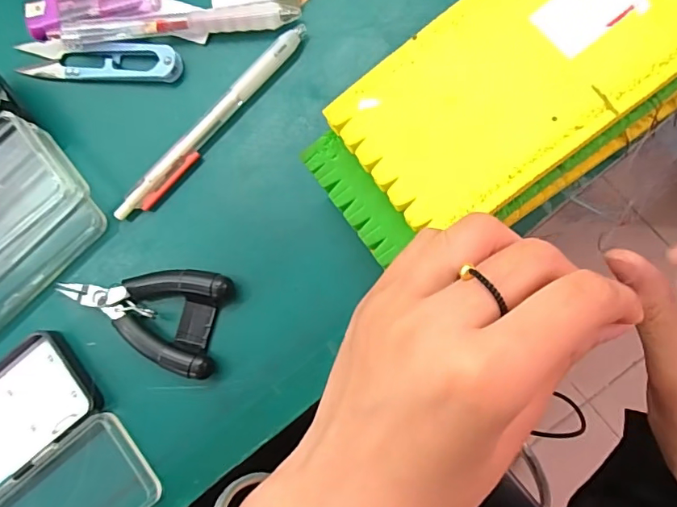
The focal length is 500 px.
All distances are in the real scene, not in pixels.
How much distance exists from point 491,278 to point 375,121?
9.0cm

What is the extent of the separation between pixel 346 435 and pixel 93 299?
17.2cm

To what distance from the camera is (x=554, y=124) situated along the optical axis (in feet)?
0.66

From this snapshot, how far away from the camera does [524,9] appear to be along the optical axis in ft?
0.69

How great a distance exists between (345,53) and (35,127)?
6.76 inches

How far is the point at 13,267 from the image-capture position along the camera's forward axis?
0.898 ft

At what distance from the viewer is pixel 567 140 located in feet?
0.65

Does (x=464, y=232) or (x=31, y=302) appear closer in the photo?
(x=464, y=232)

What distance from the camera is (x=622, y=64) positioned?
19.9cm

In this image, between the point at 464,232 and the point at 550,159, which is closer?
the point at 464,232

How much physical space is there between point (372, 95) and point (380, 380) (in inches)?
4.83

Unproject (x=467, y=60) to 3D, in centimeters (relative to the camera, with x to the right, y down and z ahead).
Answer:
(5.4, -8.0, 20.9)

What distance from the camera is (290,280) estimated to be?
26.6cm

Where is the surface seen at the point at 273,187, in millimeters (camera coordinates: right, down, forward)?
(-35, -36, 274)

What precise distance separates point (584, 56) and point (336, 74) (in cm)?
12.4

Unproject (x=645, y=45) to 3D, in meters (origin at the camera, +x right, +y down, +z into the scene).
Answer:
(0.121, -0.082, 0.198)

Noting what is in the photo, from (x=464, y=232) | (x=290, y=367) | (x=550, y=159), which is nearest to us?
(x=464, y=232)

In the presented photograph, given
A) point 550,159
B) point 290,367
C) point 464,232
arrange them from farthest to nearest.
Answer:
point 290,367 > point 550,159 > point 464,232

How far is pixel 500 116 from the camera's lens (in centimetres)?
20.4

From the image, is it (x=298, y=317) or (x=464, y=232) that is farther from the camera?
(x=298, y=317)

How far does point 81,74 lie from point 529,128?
250mm

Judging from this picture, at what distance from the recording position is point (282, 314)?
263mm

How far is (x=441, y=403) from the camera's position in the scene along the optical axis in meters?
0.15
